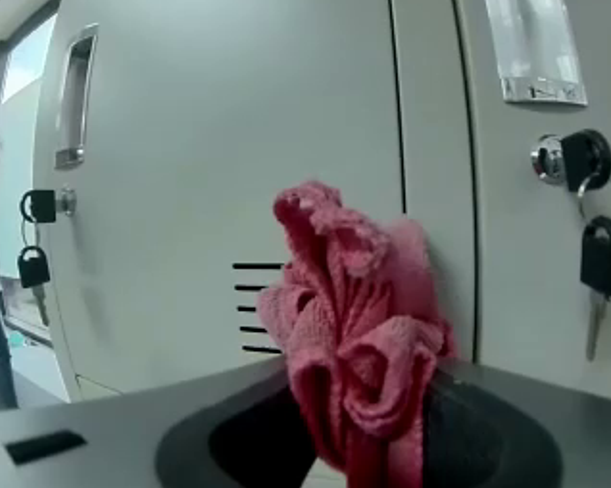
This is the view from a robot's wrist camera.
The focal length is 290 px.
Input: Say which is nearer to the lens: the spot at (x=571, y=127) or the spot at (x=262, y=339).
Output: the spot at (x=571, y=127)
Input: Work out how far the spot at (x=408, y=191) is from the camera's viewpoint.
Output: 4.5 in
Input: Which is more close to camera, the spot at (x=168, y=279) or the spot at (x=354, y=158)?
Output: the spot at (x=354, y=158)
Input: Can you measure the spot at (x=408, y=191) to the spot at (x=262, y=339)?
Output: 4.0 in
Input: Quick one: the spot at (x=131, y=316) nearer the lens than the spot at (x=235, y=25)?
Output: no
